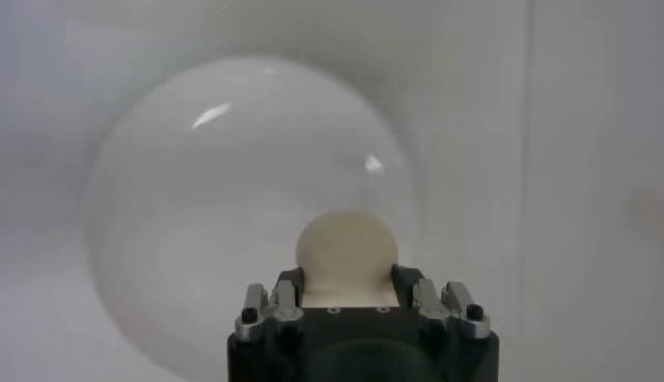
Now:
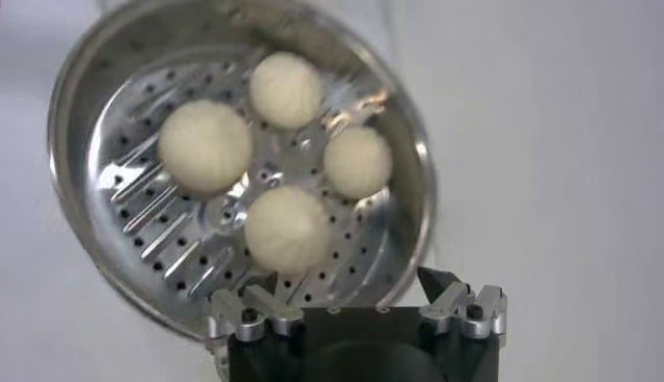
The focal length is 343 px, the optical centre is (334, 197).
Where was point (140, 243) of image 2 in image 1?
out of view
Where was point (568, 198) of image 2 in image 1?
out of view
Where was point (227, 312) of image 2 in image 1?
moved
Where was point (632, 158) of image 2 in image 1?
out of view
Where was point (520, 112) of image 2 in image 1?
out of view
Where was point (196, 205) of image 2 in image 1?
out of view
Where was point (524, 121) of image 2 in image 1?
out of view
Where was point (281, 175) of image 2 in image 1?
out of view
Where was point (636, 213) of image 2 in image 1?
out of view
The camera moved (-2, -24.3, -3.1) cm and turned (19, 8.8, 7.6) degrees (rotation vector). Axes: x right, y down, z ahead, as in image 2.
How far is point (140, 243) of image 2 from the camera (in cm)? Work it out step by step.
In image 1: out of view, so can't triangulate
Depth by eye: about 26.1 cm
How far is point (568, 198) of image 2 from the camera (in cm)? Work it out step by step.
In image 1: out of view, so can't triangulate
Depth by eye: about 41.5 cm
